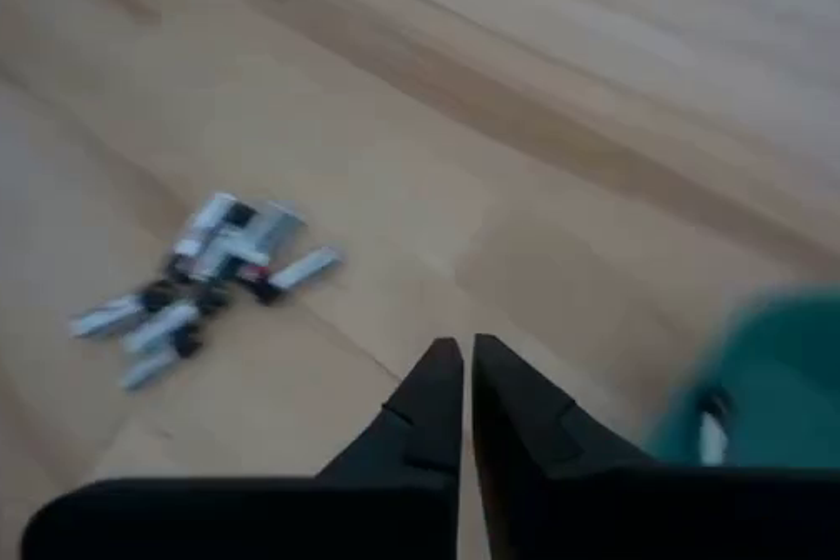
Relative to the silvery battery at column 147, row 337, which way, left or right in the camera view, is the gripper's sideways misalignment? right
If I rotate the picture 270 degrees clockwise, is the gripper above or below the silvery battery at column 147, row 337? above
